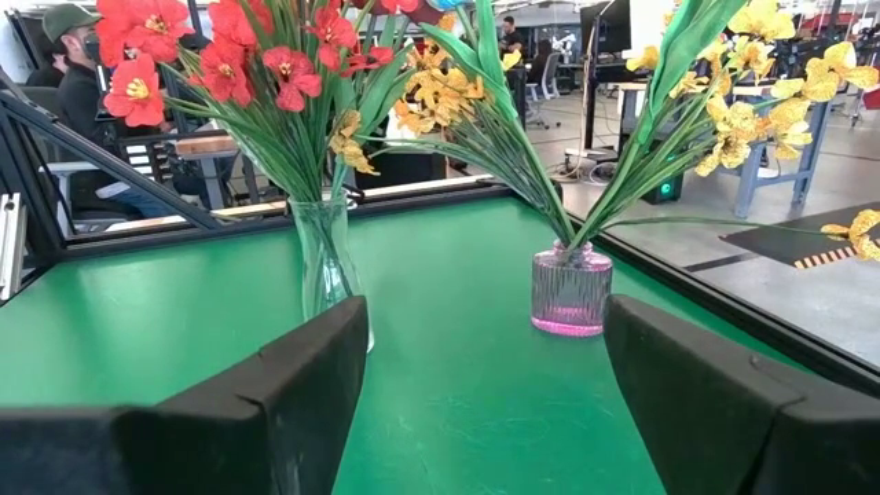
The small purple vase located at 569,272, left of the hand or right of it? Right
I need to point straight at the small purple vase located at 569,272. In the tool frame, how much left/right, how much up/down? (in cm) Right by 10.0 cm, down by 10.1 cm
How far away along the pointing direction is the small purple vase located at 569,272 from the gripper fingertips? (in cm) 25.2 cm
